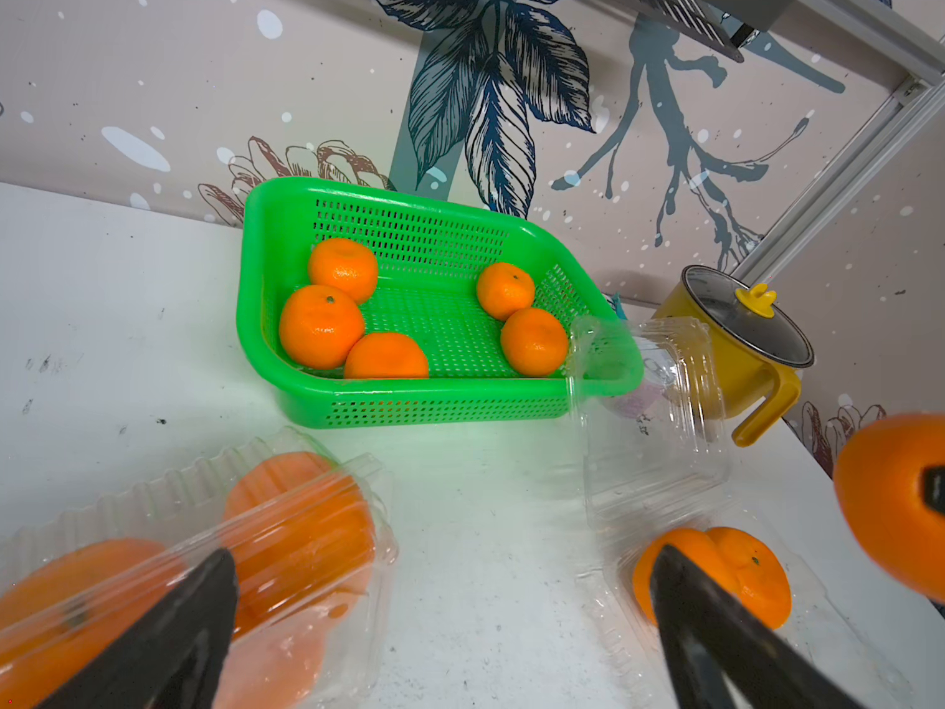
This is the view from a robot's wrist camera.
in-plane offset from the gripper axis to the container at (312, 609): 50 mm left, 79 mm down.
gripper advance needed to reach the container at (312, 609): 38 mm.
